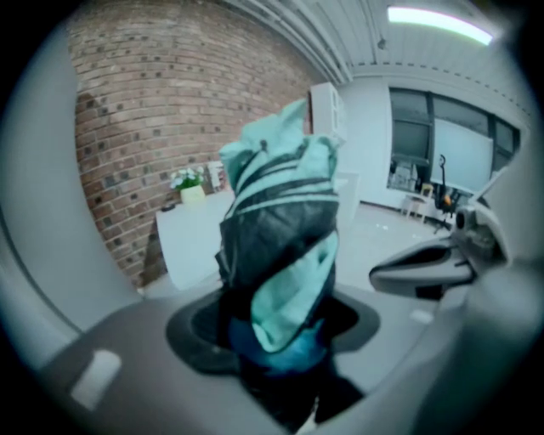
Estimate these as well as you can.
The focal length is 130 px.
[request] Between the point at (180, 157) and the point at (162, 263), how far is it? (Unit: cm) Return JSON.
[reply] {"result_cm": 61.6}
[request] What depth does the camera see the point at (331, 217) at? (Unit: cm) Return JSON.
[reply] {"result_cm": 6.8}
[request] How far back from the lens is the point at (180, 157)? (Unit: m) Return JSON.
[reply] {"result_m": 0.564}
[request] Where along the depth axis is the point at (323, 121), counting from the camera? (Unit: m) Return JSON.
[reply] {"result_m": 1.269}
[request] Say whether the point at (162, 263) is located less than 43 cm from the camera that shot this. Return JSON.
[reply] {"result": false}
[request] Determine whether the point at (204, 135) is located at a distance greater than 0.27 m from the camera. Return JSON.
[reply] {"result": true}
